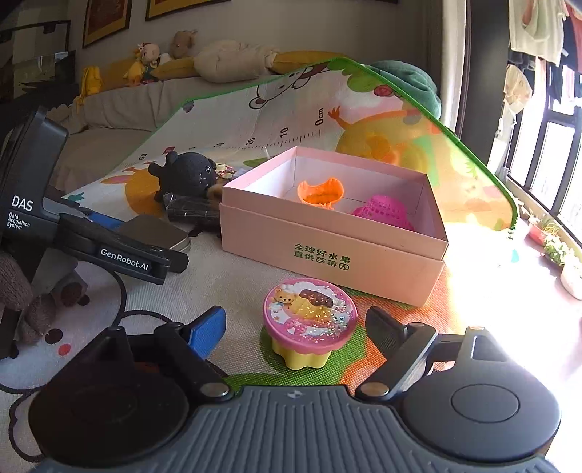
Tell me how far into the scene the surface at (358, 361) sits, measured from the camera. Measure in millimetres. That's 175 mm.
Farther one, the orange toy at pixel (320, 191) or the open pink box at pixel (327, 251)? The orange toy sits farther back.
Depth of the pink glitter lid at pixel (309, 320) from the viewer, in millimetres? Looks like 148 mm.
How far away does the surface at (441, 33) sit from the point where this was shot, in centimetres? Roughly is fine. That's 54 cm.
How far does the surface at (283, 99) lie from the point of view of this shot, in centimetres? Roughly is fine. The depth is 65 cm.
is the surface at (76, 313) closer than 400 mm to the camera yep
